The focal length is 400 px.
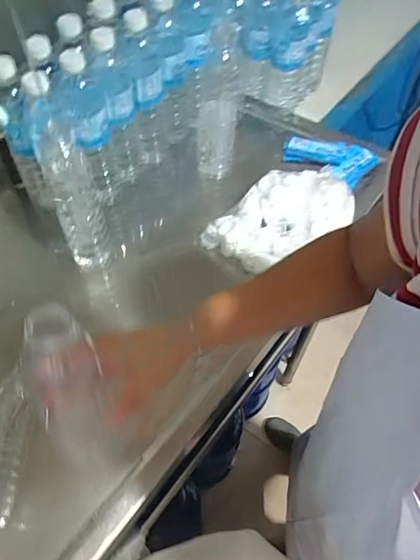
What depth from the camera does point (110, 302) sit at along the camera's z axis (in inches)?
24.21

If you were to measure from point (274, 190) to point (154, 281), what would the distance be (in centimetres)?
24.5

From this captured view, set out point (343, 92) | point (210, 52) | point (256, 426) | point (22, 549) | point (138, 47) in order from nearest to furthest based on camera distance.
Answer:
point (22, 549) → point (138, 47) → point (210, 52) → point (256, 426) → point (343, 92)

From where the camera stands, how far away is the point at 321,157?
829mm

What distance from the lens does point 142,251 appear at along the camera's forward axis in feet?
2.241

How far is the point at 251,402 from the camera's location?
1.344 meters

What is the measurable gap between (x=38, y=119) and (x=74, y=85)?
6.7cm

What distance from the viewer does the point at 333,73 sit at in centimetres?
146.2

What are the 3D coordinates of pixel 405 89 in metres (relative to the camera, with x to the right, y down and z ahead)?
(0.628, -0.552, 1.585)

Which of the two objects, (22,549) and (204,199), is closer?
(22,549)

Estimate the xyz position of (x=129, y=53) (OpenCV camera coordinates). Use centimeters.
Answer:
(-12.4, -29.9, 70.2)

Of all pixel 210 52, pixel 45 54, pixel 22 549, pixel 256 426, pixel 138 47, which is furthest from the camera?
pixel 256 426

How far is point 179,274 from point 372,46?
3.747 feet

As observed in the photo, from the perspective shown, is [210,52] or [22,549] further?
[210,52]

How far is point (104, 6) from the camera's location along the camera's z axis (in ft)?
2.310

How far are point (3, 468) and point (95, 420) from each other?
4.86 inches

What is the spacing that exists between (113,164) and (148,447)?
0.479 meters

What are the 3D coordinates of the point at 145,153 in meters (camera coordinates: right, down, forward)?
(-0.118, -0.192, 0.787)

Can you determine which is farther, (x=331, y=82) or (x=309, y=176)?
(x=331, y=82)

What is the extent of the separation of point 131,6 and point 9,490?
0.701 m

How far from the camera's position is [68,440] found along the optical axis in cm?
45.6

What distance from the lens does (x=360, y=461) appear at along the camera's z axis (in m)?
0.290

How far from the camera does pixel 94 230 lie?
0.605 meters
